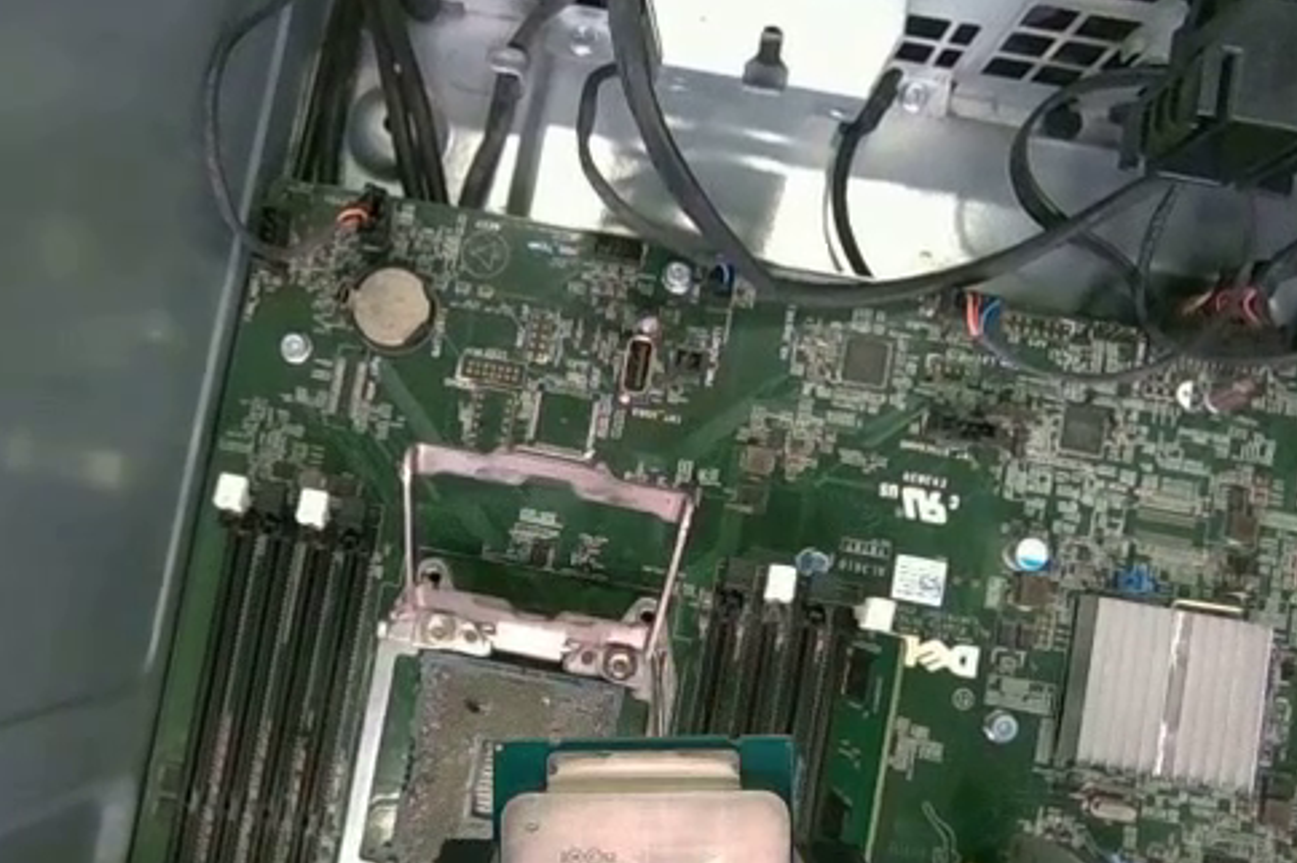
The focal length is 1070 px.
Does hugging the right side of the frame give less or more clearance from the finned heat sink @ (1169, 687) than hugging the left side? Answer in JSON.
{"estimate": "less"}
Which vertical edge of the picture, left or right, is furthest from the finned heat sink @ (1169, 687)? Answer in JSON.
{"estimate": "left"}
